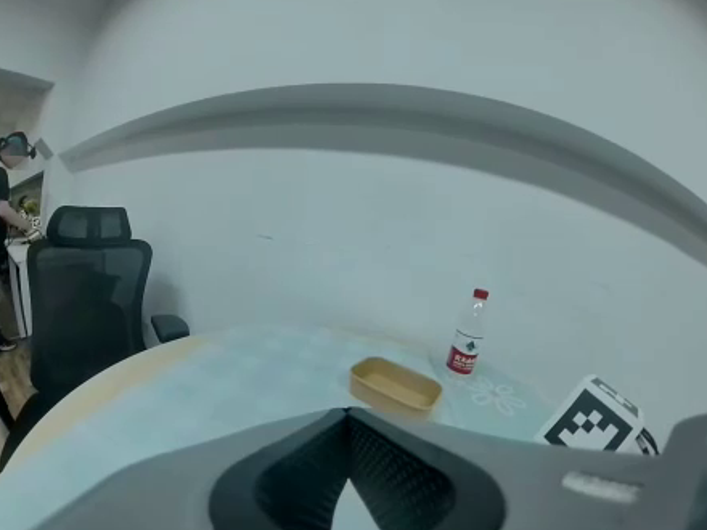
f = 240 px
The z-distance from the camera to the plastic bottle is 0.491 m.
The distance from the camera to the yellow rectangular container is 0.493 m.
